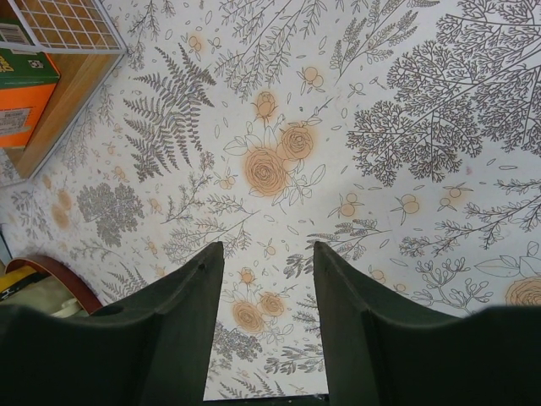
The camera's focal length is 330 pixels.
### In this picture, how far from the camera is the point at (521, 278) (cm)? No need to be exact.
About 22 centimeters

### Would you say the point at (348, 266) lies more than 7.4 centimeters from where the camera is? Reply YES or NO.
YES

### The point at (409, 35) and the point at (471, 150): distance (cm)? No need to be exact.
About 8 centimeters

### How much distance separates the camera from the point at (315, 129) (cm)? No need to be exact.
About 25 centimeters

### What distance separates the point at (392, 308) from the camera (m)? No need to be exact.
About 0.08 meters

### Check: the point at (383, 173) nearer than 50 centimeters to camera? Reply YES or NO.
YES

